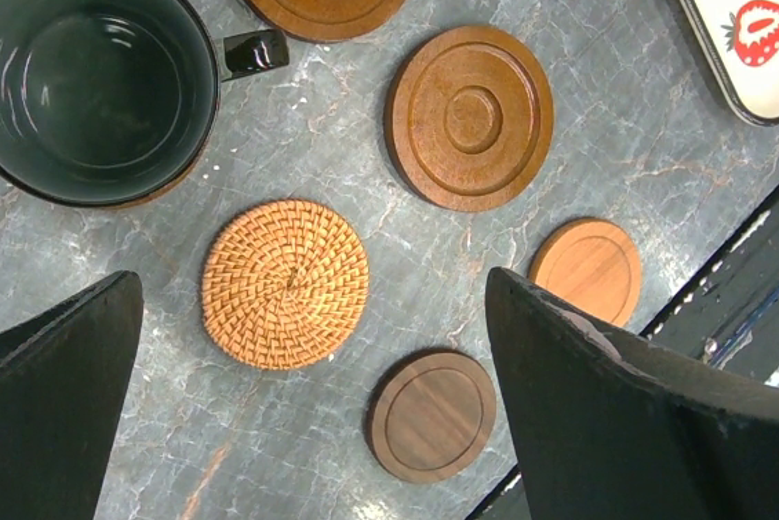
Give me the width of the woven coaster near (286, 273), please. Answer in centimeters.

9.5

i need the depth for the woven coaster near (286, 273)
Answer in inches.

13.2

